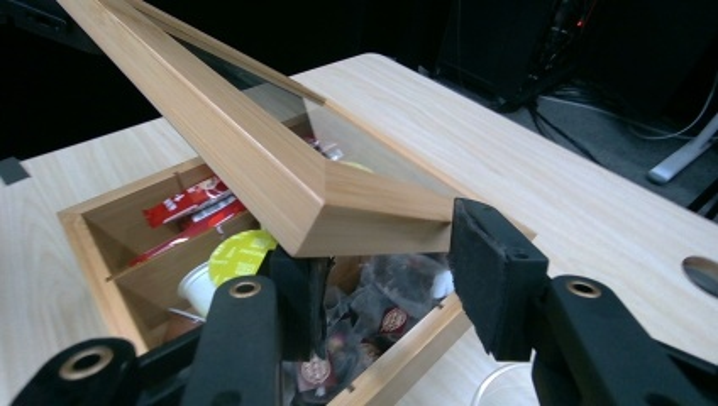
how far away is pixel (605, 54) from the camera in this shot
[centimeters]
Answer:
The camera is 172.0 centimeters from pixel (605, 54).
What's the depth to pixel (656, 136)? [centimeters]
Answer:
165.2 centimeters or so.
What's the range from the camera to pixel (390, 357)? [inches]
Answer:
Estimated at 7.6 inches.
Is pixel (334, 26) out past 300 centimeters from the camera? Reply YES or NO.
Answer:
NO.
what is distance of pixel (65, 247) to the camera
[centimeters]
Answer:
32.0 centimeters from the camera.
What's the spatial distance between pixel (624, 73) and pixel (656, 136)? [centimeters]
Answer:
Approximately 32.0 centimeters.
